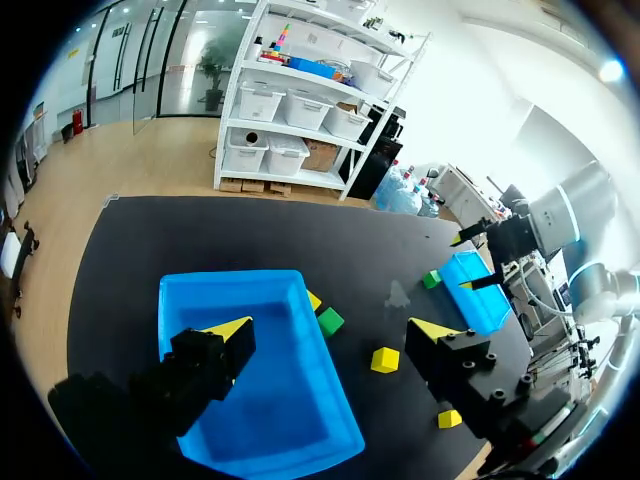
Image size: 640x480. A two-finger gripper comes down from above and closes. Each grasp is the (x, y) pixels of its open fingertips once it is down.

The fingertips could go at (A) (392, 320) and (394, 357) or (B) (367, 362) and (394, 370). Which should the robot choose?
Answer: B

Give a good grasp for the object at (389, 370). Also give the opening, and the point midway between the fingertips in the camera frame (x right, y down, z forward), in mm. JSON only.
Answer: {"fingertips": [[379, 338], [386, 385]], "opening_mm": 79, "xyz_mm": [81, 178, 277]}

